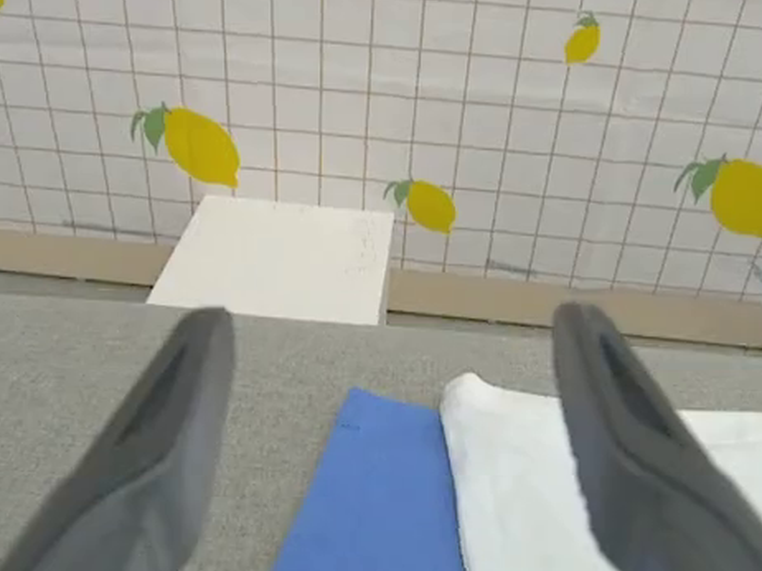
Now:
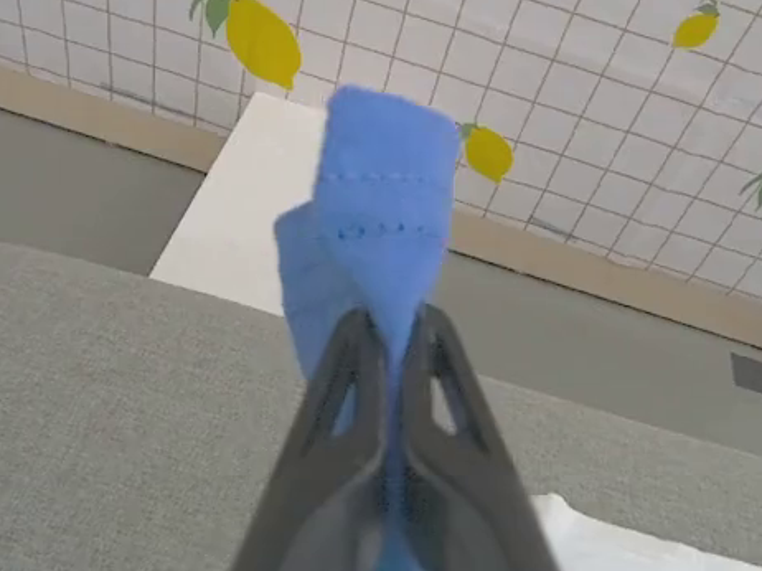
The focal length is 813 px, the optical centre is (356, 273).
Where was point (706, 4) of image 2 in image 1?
[584, 17]
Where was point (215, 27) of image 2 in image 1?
[155, 142]
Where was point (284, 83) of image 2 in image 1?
[228, 181]
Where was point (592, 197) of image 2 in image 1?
[539, 225]
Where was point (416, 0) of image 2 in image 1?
[328, 76]
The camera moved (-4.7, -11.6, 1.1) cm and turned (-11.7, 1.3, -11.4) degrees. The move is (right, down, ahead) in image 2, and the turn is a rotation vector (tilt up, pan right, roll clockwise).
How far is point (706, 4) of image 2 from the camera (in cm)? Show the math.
Same point in image 1: (584, 17)
Lens distortion: small
Corrected for the turn = (584, 17) rotated by (11.7, -1.3, 11.4) degrees = (650, -122)
Parallax in y = -122 − 4 = -126 px
Pixels from centre = -122 − 273 = -395 px
Depth = (focal length × move down − pixels from centre × move ahead) / parallax = (813 × (-11.6) − (-395) × 1.1) / (-126) = (-9430.8 − (-434.5)) / (-126) = -8996.3 / (-126) = 71.4 cm
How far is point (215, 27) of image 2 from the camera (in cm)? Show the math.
Same point in image 1: (155, 142)
Lens distortion: small
Corrected for the turn = (155, 142) rotated by (11.7, -1.3, 11.4) degrees = (171, -80)
Parallax in y = -80 − 27 = -107 px
Pixels from centre = -80 − 273 = -353 px
Depth = (focal length × move down − pixels from centre × move ahead) / parallax = (813 × (-11.6) − (-353) × 1.1) / (-107) = (-9430.8 − (-388.3)) / (-107) = -9042.5 / (-107) = 84.5 cm
